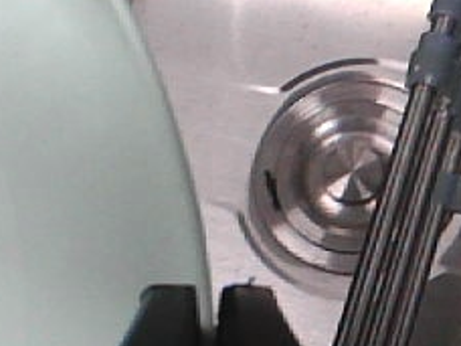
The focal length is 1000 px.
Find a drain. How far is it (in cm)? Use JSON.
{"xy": [326, 144], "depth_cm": 54.2}
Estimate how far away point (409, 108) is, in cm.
31.7
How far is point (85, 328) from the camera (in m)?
0.14
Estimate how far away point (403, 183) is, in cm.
31.5
